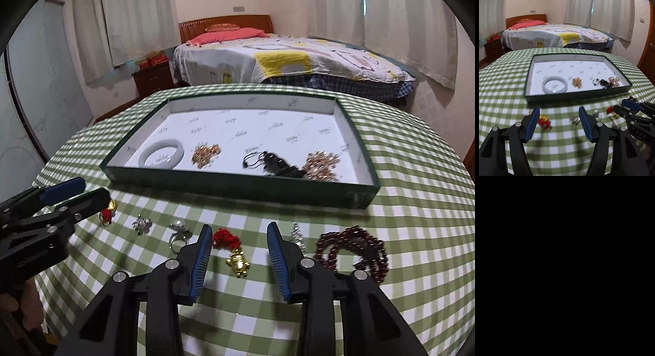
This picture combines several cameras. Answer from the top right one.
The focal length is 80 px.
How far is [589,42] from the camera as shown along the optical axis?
0.788 m

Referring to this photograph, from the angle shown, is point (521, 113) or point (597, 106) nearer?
point (521, 113)

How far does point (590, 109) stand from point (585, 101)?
2.6 cm

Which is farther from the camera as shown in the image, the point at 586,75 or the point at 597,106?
the point at 586,75

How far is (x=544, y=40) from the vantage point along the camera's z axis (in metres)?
0.583

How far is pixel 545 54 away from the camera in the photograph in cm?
30.4

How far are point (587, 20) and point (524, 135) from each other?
6.788 feet

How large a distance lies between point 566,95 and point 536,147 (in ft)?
0.405

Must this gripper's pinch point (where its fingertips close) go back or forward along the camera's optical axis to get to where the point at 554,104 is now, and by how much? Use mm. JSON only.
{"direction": "forward", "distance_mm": 60}

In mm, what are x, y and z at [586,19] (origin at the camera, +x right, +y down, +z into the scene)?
(466, -1495, 1334)

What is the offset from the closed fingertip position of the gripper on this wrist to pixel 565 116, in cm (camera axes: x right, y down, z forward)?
(0.9, 2.7, 4.1)

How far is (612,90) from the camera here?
0.209 metres

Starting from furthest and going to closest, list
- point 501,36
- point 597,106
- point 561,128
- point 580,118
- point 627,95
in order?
point 501,36 > point 627,95 > point 597,106 > point 561,128 > point 580,118

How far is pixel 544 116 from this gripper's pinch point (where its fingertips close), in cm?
5.1

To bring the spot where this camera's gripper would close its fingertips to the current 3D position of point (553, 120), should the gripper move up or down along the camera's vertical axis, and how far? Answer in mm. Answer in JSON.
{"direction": "down", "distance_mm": 34}

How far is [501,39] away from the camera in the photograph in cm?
137.3

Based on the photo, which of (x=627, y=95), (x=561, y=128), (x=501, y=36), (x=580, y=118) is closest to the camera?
(x=580, y=118)

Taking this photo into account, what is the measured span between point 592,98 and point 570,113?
75mm

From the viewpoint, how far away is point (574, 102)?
20.0 centimetres

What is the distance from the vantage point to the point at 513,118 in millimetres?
148

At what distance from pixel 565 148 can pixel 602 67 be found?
13.16 inches

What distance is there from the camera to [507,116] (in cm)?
14.6

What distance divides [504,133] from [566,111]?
13.9cm

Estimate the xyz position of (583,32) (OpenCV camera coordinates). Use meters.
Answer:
(0.225, -0.679, 0.852)

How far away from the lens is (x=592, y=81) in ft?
0.856

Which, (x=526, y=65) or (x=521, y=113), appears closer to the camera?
(x=521, y=113)

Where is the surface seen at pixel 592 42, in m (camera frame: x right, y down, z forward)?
(0.300, -0.513, 0.822)
